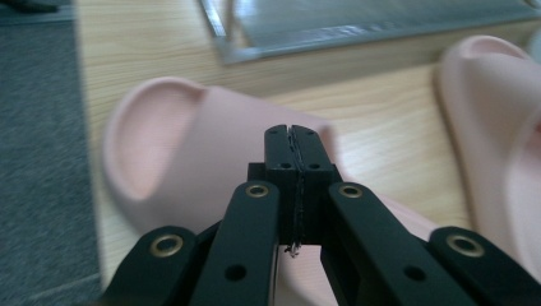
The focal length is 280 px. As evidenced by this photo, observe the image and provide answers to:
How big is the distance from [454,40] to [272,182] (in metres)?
0.369

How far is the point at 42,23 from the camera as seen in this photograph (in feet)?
3.641

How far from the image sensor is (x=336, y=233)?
0.248 ft

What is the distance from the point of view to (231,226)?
0.064 meters

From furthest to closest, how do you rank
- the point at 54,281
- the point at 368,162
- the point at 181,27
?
the point at 54,281 → the point at 181,27 → the point at 368,162

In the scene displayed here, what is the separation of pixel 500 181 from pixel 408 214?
75 mm

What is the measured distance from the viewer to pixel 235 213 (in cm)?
6.8

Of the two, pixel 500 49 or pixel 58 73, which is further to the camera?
pixel 58 73

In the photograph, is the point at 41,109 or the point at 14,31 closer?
the point at 41,109

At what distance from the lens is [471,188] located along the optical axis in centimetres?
23.0

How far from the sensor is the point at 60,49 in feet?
3.520

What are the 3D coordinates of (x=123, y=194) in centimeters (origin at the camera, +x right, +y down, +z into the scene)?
(-9.2, 2.6, 17.2)

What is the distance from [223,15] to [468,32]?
0.308m

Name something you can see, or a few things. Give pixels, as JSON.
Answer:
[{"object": "slide", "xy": [192, 153]}]

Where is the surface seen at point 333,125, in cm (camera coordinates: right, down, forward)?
(5.5, -2.4, 24.4)

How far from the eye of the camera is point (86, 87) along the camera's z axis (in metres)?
0.218

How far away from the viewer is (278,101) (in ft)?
0.800

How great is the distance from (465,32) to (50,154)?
3.664ft
